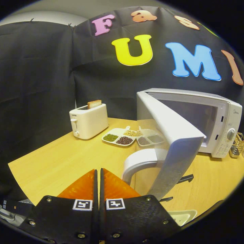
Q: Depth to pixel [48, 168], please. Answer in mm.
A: 310 mm from the camera.
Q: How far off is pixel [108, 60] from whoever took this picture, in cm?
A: Somewhere near 73.4 cm.
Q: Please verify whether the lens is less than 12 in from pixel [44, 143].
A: No
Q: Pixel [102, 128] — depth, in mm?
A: That's 618 mm.
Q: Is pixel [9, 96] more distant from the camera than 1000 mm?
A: No
